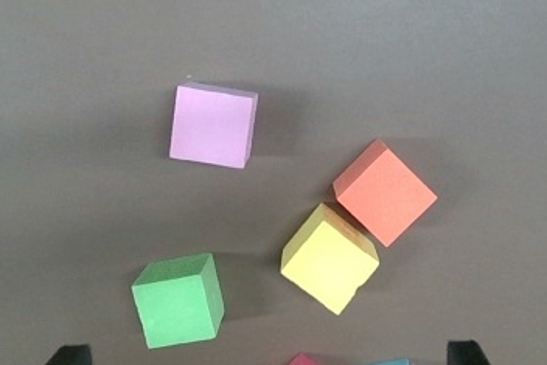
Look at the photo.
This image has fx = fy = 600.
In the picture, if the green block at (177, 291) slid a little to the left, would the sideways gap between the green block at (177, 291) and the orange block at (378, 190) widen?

Yes

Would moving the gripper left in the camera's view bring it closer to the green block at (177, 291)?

Yes

